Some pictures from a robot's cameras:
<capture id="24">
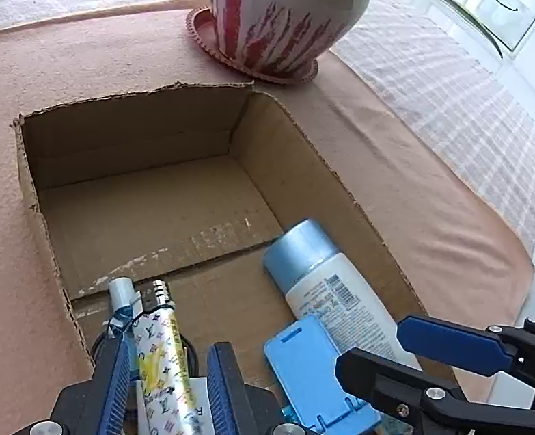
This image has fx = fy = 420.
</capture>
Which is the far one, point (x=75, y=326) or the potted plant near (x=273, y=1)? the potted plant near (x=273, y=1)
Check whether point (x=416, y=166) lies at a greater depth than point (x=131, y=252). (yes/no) yes
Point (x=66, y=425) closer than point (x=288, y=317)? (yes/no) yes
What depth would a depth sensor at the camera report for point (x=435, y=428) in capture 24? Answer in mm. ~111mm
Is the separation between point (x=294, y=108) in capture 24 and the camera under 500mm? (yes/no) yes
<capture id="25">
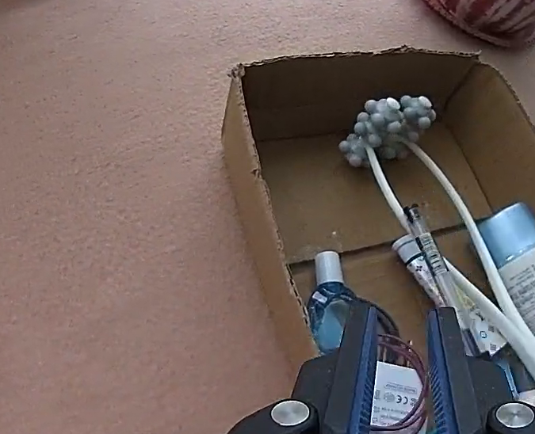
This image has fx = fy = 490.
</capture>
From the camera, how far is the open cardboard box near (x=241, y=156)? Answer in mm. ~231mm
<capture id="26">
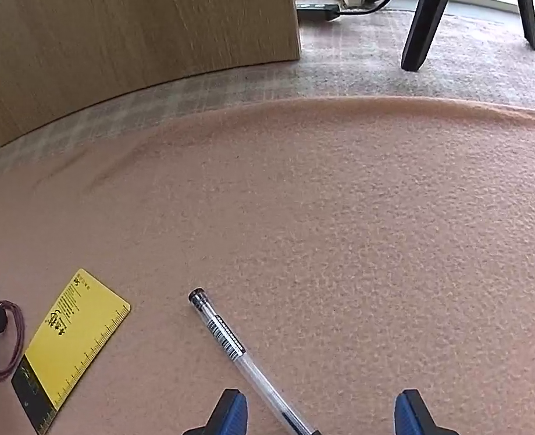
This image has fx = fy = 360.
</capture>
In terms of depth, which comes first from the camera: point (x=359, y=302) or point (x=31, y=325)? point (x=359, y=302)
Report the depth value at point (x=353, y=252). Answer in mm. ~162mm
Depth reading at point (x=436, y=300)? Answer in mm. ~142mm
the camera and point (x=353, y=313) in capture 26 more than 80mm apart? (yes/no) yes
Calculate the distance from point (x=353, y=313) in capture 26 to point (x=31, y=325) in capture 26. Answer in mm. ~195mm
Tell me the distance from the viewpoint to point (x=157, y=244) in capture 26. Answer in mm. ~189mm
